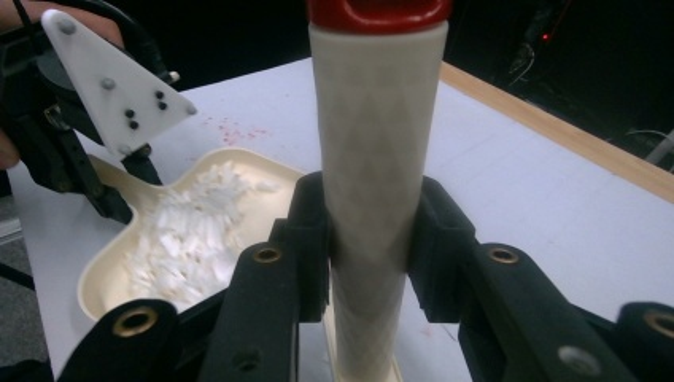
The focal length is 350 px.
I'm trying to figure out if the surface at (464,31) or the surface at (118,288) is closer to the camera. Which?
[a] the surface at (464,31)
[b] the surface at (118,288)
b

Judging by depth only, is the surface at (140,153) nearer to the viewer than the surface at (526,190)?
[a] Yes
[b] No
a

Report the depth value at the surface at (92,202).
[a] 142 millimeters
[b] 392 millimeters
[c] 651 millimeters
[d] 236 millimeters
d

